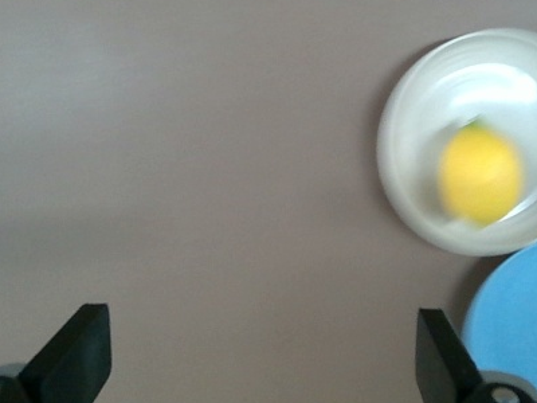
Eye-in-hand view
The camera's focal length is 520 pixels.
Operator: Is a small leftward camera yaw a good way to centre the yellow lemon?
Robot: no
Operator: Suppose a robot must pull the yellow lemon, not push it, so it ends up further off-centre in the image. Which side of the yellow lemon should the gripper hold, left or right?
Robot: right
